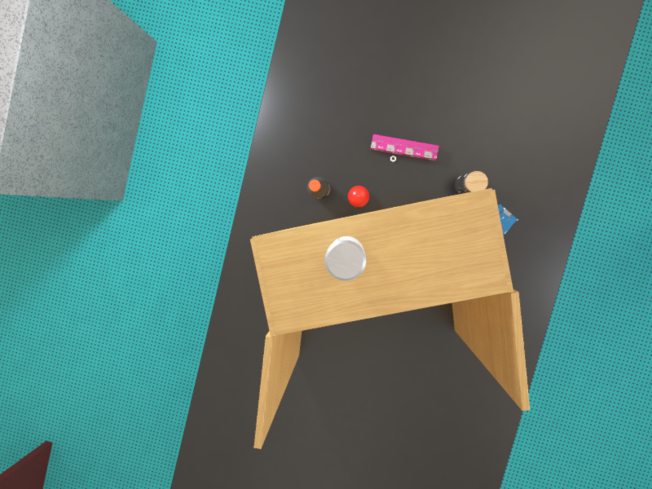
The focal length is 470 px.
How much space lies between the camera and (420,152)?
55.42 inches

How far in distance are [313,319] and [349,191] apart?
63.1 cm

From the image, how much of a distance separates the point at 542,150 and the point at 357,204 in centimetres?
58.3

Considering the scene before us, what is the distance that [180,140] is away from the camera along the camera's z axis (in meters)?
2.24

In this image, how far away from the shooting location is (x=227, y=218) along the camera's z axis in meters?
2.25

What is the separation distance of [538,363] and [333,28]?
68.13 inches

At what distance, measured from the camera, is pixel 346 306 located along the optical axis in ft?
2.88

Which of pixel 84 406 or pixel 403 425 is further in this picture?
pixel 84 406

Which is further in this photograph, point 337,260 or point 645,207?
point 645,207

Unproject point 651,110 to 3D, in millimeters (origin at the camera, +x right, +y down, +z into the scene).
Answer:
(1451, -597, 2095)

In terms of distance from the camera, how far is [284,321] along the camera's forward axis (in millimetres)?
889

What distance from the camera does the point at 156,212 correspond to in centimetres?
227.2

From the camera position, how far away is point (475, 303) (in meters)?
1.15

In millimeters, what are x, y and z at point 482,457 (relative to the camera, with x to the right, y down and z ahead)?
(498, 677, 1493)

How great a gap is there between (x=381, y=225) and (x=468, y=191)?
0.56m

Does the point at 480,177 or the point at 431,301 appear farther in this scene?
the point at 480,177

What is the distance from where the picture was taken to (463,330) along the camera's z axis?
1.34m
